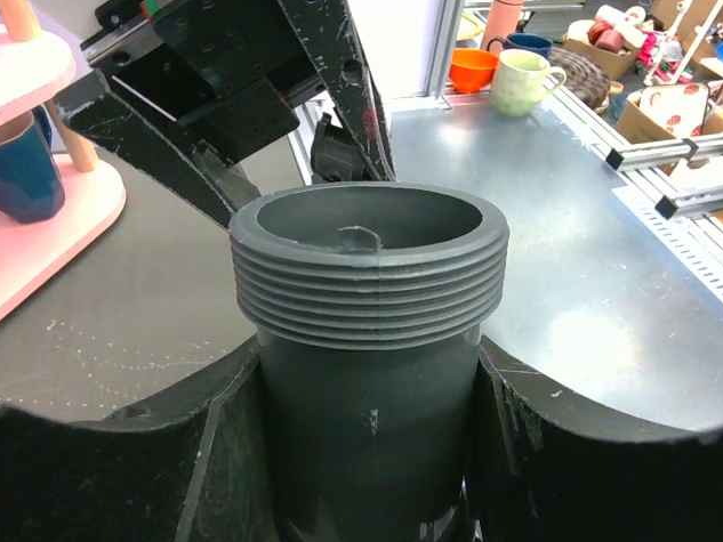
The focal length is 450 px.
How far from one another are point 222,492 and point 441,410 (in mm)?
44

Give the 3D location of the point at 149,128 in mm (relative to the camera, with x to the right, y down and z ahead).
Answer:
(-75, -50, 157)

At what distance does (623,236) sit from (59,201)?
2.444 ft

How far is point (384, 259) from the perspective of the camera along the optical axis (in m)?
0.071

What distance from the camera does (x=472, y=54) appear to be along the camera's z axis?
85.6cm

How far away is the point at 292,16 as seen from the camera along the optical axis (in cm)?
14.2

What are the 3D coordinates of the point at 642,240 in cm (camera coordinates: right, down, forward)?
(40.4, -4.4, 63.1)

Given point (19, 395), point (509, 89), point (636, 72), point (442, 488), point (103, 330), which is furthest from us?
point (636, 72)

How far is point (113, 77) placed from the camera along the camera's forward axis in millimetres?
161

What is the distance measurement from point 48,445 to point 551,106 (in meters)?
0.974

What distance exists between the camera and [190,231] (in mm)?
576

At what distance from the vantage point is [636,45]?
282.8 cm

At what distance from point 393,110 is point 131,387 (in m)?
0.617

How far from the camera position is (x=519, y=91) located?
0.790 m

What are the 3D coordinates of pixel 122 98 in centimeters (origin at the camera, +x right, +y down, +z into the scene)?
(-8.0, -5.8, 14.9)

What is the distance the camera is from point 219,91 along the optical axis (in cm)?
18.0

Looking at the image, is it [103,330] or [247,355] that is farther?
[103,330]

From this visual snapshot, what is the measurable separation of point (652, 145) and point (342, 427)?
2.869 feet

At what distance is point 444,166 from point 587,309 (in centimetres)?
31.0

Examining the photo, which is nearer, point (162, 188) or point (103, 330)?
point (103, 330)

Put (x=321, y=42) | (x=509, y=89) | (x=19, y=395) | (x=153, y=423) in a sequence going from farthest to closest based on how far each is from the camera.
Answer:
(x=509, y=89)
(x=19, y=395)
(x=321, y=42)
(x=153, y=423)

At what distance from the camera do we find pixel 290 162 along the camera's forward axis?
2.256 feet

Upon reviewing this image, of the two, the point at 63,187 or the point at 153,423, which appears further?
the point at 63,187
